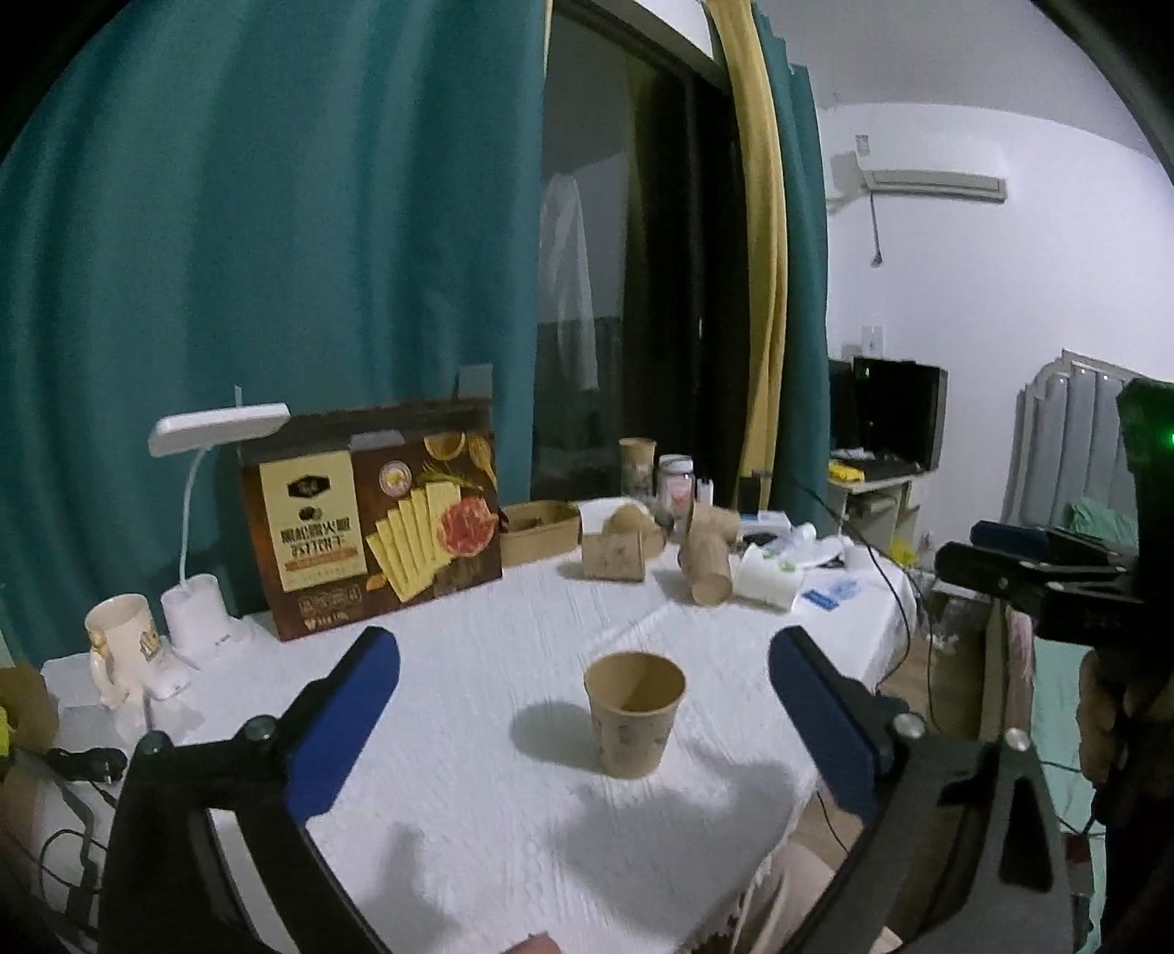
Question: Judging by the image, how wide do you think the brown paper cup at (703, 558) is in cm? Answer in a sentence.
Answer: I'd put it at 6.0 cm.

Question: Of the two, the tan paper cup at (633, 690) and the white cup at (760, 581), which is closest to the camera? Tell me briefly.
Answer: The tan paper cup, by the look of it.

Question: Estimate the real-world distance between the brown paper cup at (703, 558) and the white cup at (760, 581). Report lengths in cm. Tell me briefly.
Answer: Roughly 8.2 cm.

